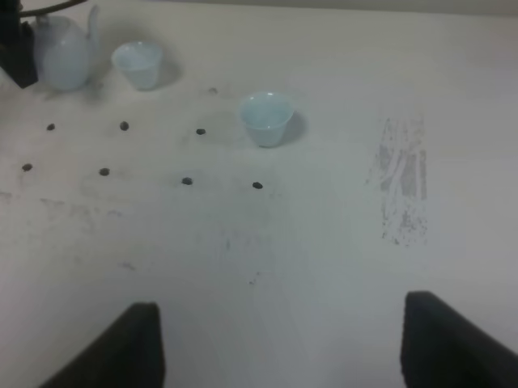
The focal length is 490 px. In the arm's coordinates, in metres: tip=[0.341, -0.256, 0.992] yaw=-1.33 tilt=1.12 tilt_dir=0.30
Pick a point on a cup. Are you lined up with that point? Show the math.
Cup: pixel (267, 112)
Where the gripper would land if lowered vertically: below the picture
Offset right in the picture ≈ -0.009 m
Offset up in the picture ≈ 0.355 m
Picture right, in the arm's axes = (cos(yaw), sin(yaw)) = (cos(-1.33), sin(-1.33)) = (0.238, -0.971)
Picture up, in the arm's axes = (-sin(yaw), cos(yaw)) = (0.971, 0.238)
Move = offset right · picture right + offset up · picture up = -0.009 · (0.238, -0.971) + 0.355 · (0.971, 0.238) = (0.343, 0.093) m
Target = tip + move = (0.341, -0.256) + (0.343, 0.093) = (0.684, -0.163) m
Distance to move = √(0.343² + 0.093²) = 0.355 m
Lined up (within 0.02 m)? 0.355 ≥ 0.02, so no
